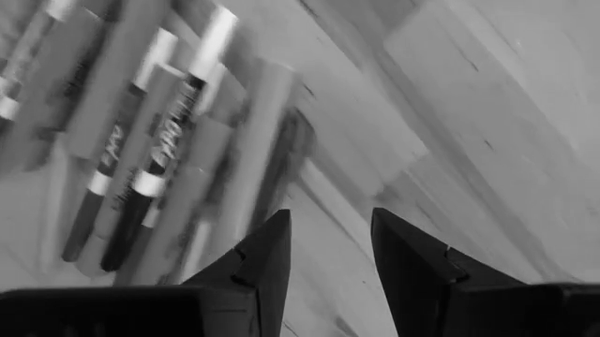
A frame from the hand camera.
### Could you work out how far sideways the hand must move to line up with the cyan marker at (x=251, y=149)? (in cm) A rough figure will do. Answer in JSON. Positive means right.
{"right_cm": -3}

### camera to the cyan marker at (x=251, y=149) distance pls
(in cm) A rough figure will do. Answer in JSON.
{"estimate_cm": 13}

